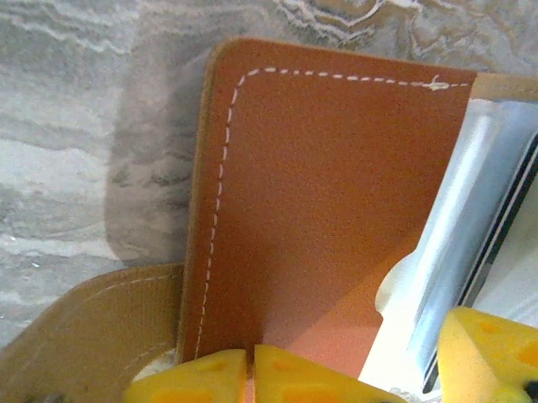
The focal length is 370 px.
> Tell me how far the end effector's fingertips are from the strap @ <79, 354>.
Roughly 46mm
